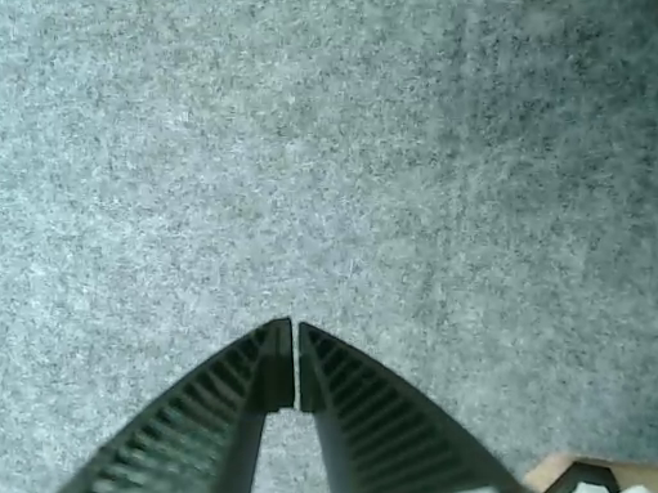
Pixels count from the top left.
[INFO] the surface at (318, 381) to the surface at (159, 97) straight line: 166 mm
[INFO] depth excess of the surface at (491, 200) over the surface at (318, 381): 103 mm
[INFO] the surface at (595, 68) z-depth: 201 mm
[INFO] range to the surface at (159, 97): 237 mm
